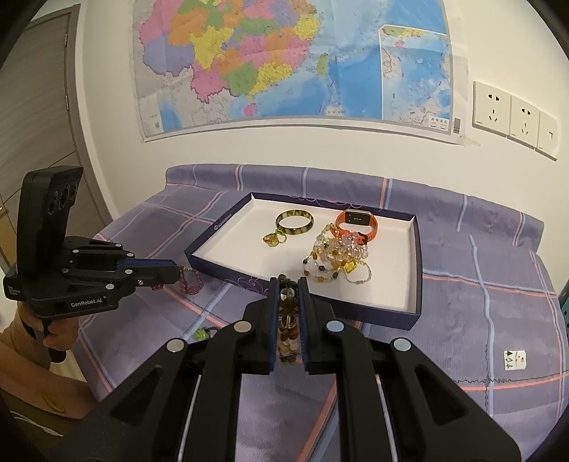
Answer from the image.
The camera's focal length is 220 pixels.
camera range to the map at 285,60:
0.334 metres
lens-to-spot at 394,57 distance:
0.253 metres
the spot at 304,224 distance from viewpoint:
0.358 metres
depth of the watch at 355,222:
0.339 metres
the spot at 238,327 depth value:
0.074 metres
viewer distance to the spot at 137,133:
0.653 metres
